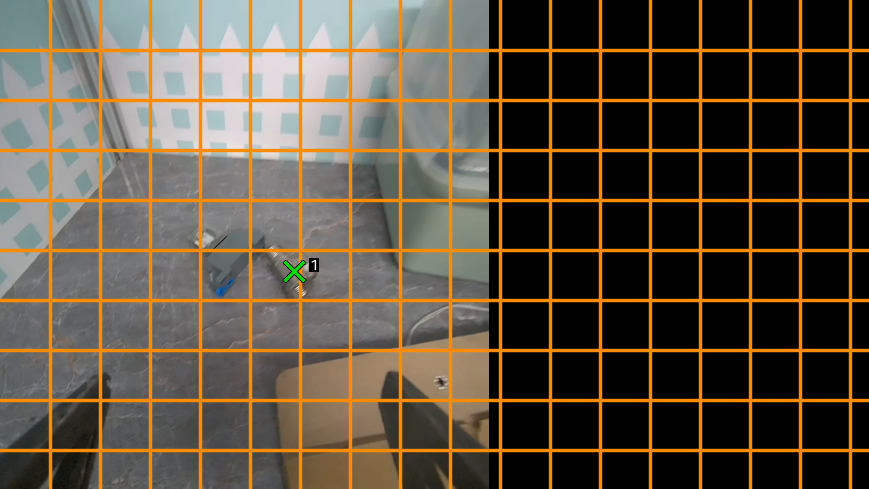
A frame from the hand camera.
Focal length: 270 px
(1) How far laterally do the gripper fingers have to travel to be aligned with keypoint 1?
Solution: right 45 mm
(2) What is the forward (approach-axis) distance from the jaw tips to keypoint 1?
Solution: 145 mm
